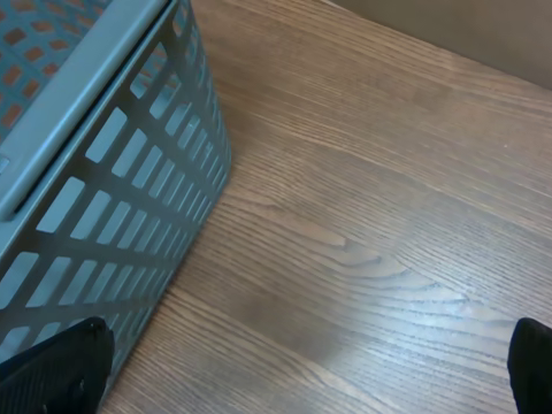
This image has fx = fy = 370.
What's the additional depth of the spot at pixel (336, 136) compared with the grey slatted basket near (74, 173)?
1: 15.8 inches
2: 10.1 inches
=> 2
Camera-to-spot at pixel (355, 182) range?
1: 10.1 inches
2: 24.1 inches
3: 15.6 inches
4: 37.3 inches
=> 3
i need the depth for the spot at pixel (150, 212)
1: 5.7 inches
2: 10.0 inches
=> 2
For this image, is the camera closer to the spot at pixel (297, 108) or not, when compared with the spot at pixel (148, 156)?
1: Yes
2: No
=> 2
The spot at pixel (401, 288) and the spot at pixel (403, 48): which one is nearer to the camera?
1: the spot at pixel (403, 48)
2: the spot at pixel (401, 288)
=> 2
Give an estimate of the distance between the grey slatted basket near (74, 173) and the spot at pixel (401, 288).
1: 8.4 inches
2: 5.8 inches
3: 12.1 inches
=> 3
